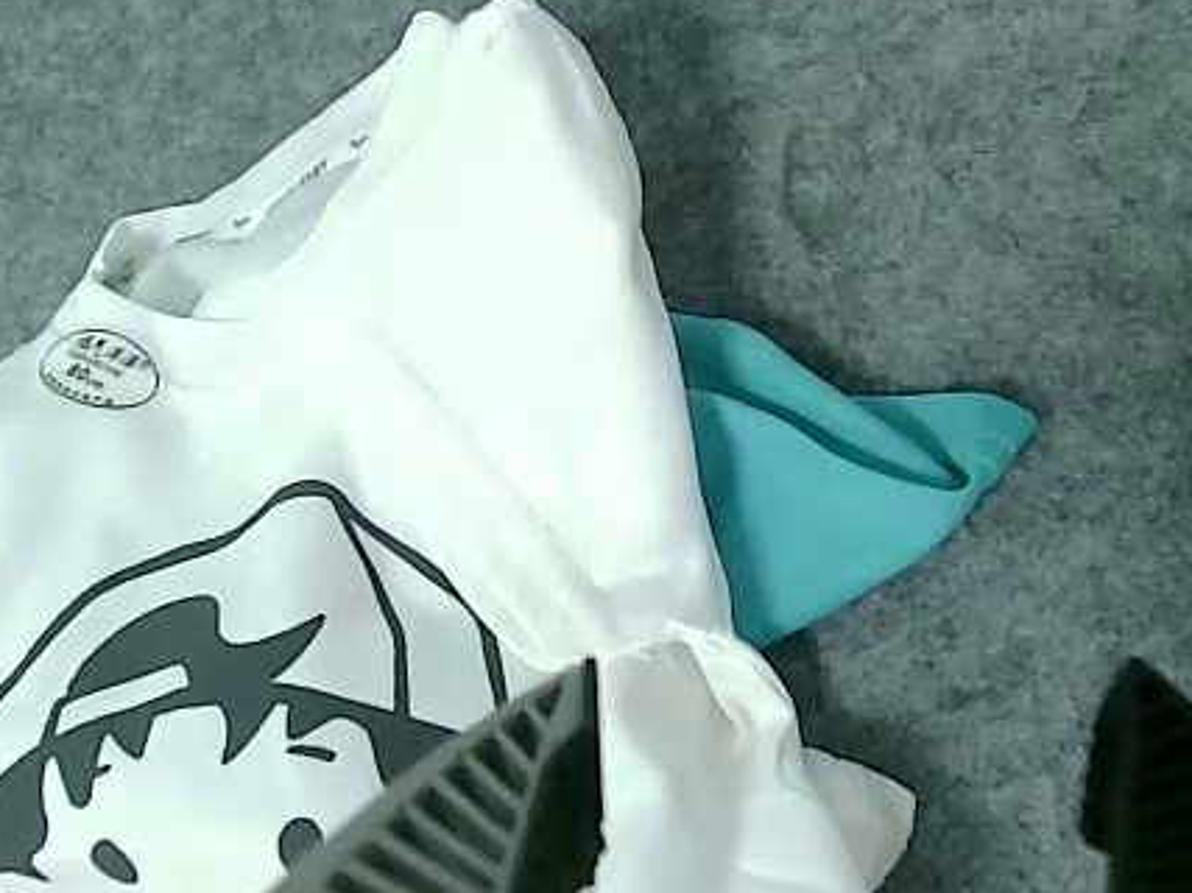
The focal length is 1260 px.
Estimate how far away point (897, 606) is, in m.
0.289
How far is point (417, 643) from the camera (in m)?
0.266
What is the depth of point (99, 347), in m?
0.315
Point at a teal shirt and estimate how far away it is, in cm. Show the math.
Position in the image: (833, 484)
Opposite edges: (779, 639), (848, 395)
Apparent size = sqrt((848 - 779)**2 + (639 - 395)**2) = 254 px
Actual size ~ 5.8 cm
Depth = focal length * actual size / apparent size = 1260 * 5.8 / 254 = 28.8 cm
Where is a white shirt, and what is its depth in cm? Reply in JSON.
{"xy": [263, 637], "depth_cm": 26.6}
